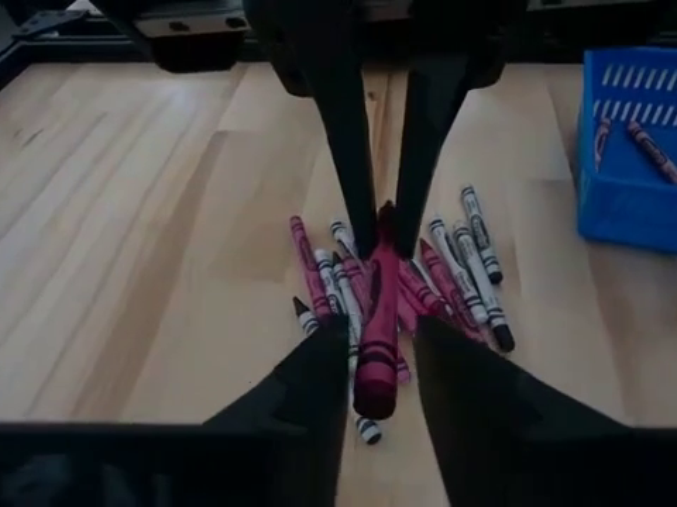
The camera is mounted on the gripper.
Prompt: How far into the scene is the spot at pixel 514,402, counting from the camera? Round it. Reply in plain English.
Response: The spot at pixel 514,402 lies at roughly 0.06 m from the camera.

Prompt: is the spot at pixel 583,309 behind the spot at pixel 164,165 depth-wise
True or false?
Response: False

Prompt: Does the spot at pixel 119,90 fall at a range of less than 0.2 m from the camera? True or false?
Response: False

Prompt: What is the distance between the camera and the spot at pixel 313,403? Round it. Reply in plain English.
Response: The camera's distance to the spot at pixel 313,403 comes out to 0.06 m.

Prompt: Checking: how far is the spot at pixel 325,404 from my camera right now? Round it. Reply in plain English.
Response: From the look of it, the spot at pixel 325,404 is 0.06 m from the camera.

Prompt: What's the range from the camera to the spot at pixel 353,444? Round it. Reply in plain English.
Response: The estimated depth of the spot at pixel 353,444 from the camera is 0.21 m.

